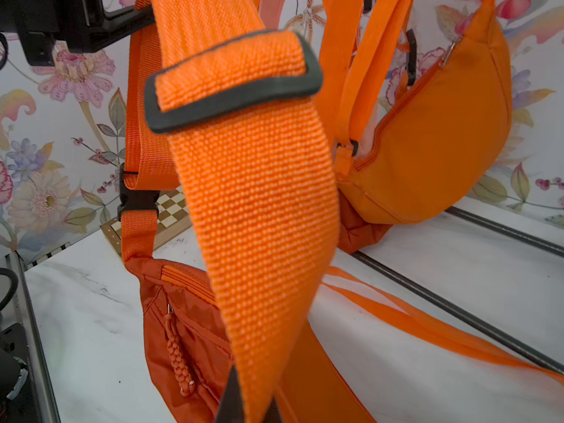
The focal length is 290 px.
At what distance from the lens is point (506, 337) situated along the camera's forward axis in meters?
0.379

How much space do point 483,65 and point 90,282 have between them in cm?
66.7

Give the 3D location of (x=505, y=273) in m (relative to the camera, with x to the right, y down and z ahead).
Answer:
(0.315, 0.084, 0.455)

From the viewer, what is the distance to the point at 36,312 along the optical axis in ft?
1.442

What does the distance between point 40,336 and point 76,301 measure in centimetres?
6.5

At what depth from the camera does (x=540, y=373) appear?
0.355 metres

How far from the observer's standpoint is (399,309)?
1.365 feet

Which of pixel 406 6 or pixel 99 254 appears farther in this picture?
pixel 99 254

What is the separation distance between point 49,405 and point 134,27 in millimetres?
433

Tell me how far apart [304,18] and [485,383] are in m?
0.712

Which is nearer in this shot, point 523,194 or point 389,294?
point 389,294

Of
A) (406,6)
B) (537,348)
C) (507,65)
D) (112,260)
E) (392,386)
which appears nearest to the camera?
(406,6)

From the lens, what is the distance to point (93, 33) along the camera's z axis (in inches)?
6.89

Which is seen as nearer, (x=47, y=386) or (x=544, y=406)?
(x=544, y=406)

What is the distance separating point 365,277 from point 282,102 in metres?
0.430

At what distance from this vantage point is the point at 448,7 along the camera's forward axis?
52.2 centimetres

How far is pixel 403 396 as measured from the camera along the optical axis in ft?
1.111

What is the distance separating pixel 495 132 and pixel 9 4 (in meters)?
0.520

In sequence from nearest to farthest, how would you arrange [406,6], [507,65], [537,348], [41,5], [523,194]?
[41,5], [406,6], [537,348], [507,65], [523,194]

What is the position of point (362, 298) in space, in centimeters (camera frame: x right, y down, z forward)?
(11.2, 11.7, 43.2)

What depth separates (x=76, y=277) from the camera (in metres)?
0.492

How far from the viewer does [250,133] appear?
0.060 metres

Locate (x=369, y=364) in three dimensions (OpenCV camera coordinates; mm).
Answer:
(104, 174, 365)
